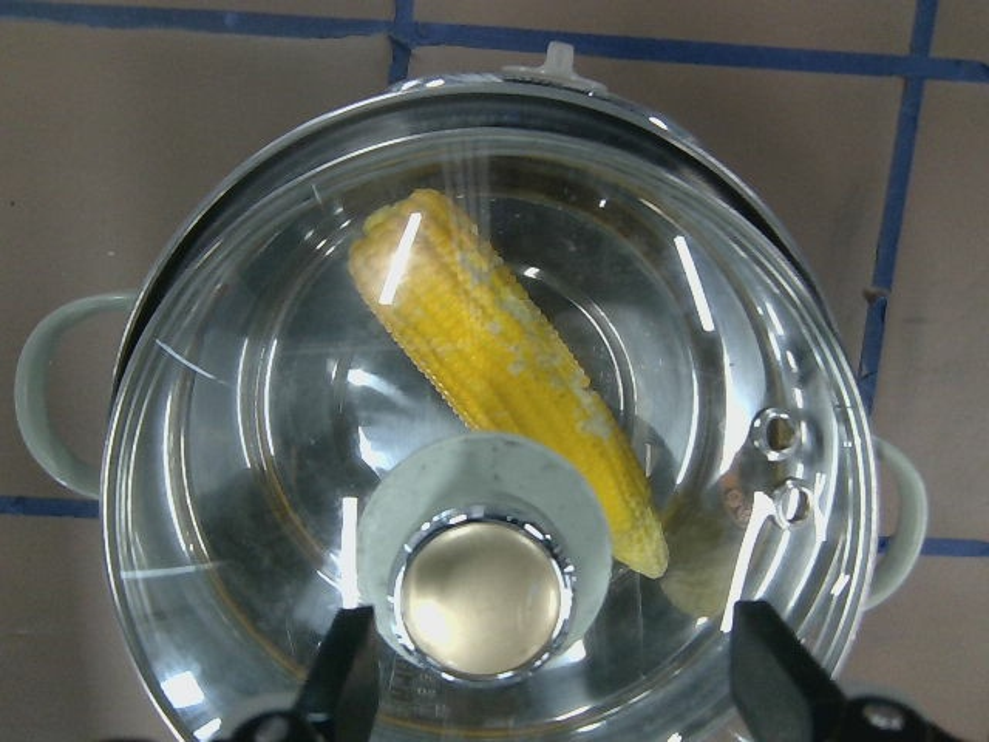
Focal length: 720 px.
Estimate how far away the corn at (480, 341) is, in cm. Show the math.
Physical span ≈ 17.7 cm
Opposite edges: (379, 211), (660, 573)
Span in the image = sqrt((660 - 379)^2 + (573 - 211)^2) = 458 px
Distance from the camera = focal length * physical span / span in the image = 720 * 17.7 / 458 = 27.8 cm
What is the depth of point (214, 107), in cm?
33.3
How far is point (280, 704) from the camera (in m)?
0.115
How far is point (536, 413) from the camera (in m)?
0.264
